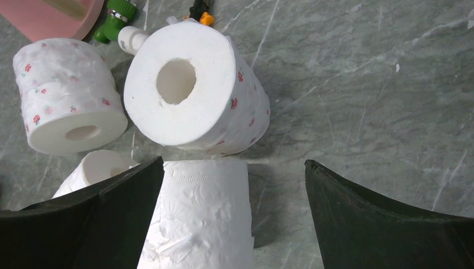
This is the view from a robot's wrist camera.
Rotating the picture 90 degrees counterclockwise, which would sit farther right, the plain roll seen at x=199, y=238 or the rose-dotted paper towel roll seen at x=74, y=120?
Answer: the plain roll
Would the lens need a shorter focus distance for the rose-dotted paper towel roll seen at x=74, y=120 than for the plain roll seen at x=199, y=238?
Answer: no
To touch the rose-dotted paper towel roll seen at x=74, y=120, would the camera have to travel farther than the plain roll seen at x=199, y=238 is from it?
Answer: yes
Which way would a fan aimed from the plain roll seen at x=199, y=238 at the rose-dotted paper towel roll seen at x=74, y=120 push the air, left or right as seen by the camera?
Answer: left
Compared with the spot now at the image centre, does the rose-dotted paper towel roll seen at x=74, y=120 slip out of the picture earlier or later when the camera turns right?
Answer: earlier
